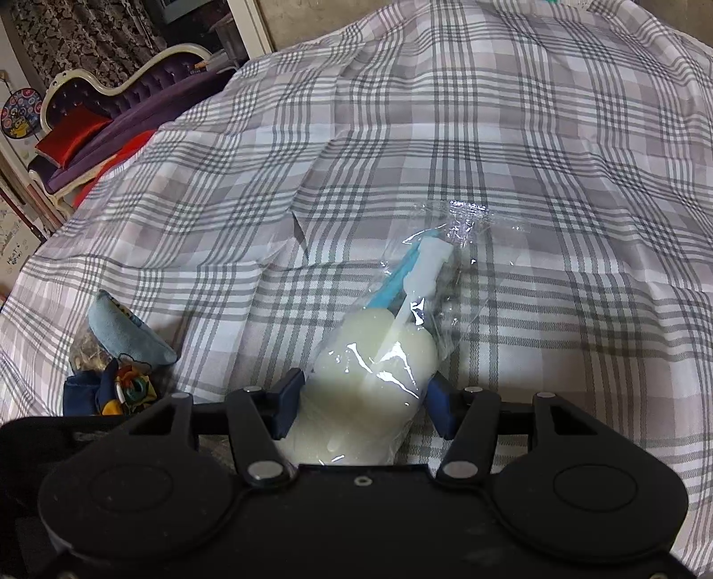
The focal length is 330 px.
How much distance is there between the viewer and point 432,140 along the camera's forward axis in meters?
0.306

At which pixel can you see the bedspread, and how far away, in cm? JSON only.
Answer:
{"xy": [534, 178], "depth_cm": 24.2}

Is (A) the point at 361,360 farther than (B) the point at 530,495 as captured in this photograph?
Yes

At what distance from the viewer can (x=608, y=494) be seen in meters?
0.040

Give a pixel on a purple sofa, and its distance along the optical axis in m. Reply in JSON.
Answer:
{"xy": [132, 123], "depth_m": 0.981}

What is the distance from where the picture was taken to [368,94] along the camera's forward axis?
311 mm

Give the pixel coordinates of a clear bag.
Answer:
[374, 370]

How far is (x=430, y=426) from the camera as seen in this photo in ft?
0.487

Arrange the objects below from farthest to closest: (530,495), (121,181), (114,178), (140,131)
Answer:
(140,131) > (114,178) > (121,181) > (530,495)

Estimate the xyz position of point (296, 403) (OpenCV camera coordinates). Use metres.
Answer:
(-0.026, 0.041, 0.119)

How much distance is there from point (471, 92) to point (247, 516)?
367 millimetres

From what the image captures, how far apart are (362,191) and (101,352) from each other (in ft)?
0.789

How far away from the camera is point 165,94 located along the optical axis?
1.021 metres

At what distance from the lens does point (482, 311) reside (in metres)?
0.175

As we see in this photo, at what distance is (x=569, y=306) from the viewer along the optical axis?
0.163 m

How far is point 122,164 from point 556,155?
2.087ft

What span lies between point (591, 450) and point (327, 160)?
0.313m

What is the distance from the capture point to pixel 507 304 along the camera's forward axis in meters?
0.173

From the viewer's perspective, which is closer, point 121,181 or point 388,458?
point 388,458

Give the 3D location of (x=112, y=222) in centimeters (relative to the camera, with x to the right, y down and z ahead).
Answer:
(-29.9, -8.6, 30.4)
